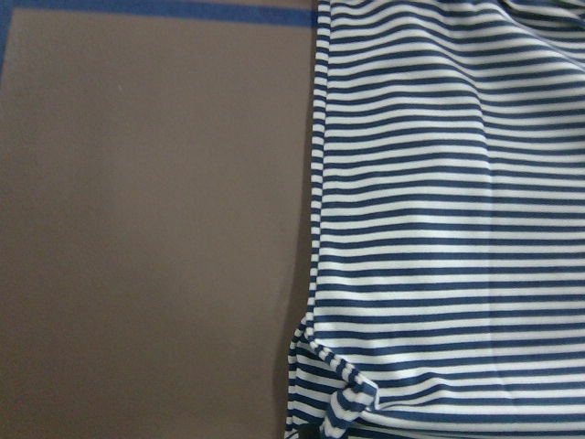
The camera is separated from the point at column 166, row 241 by 192 mm.
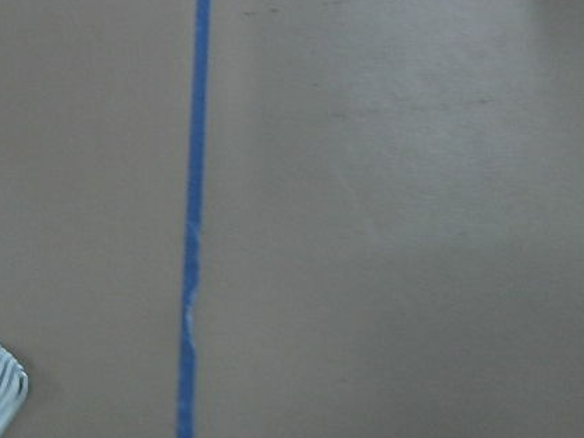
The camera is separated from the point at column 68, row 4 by 453 mm.
